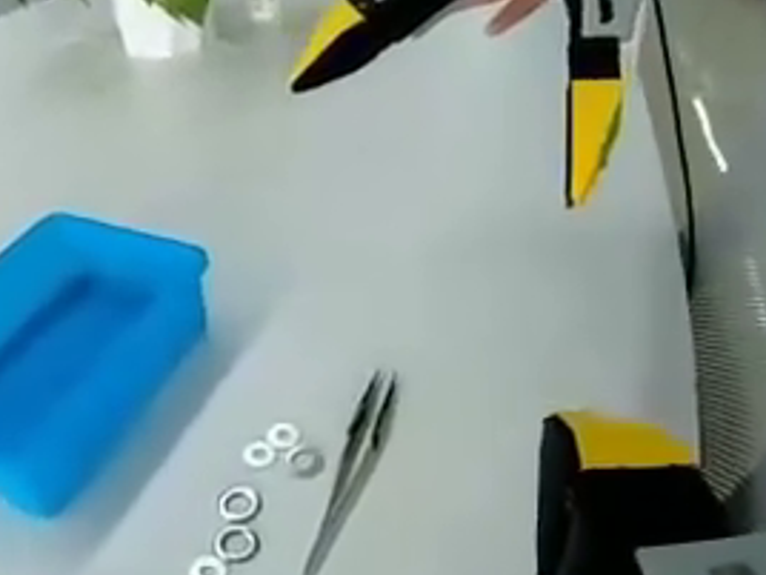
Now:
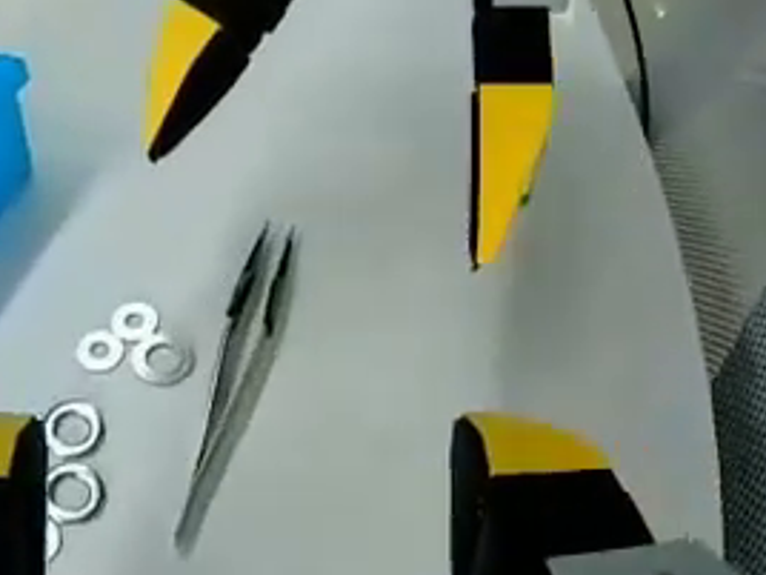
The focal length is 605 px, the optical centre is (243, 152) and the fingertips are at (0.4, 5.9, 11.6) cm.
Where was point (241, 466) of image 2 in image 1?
[351, 532]
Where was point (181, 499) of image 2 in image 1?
[307, 549]
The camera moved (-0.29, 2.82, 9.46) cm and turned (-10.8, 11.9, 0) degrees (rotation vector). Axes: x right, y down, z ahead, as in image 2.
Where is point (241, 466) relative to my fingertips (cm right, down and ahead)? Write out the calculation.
In image 1: (351, 532)
Lens distortion: too large to triangulate
Depth by eye ≈ 15.4 cm
Right of the camera ≈ -0.1 cm
Down from the camera ≈ 8.8 cm
From the fingertips = (right, down, depth) − fingertips = (-0.1, 8.8, 15.4) − (0.4, 5.9, 11.6) = (-0.5, 2.9, 3.8) cm
Between the fingers? no
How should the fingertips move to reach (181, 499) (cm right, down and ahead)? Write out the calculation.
In image 1: (307, 549)
Lens distortion: too large to triangulate
Depth by eye ≈ 14.5 cm
Right of the camera ≈ -1.7 cm
Down from the camera ≈ 9.5 cm
From the fingertips = (right, down, depth) − fingertips = (-1.7, 9.5, 14.5) − (0.4, 5.9, 11.6) = (-2.1, 3.6, 2.9) cm
Between the fingers? no
